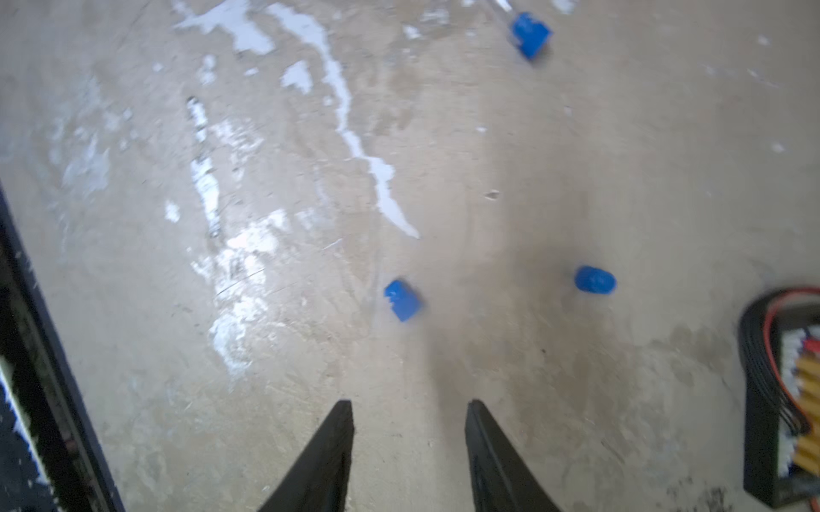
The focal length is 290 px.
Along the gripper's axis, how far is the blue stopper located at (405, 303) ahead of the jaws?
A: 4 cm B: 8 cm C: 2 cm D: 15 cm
B: 8 cm
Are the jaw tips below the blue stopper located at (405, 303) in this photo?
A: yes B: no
A: yes
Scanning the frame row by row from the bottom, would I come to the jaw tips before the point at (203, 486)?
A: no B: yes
A: no
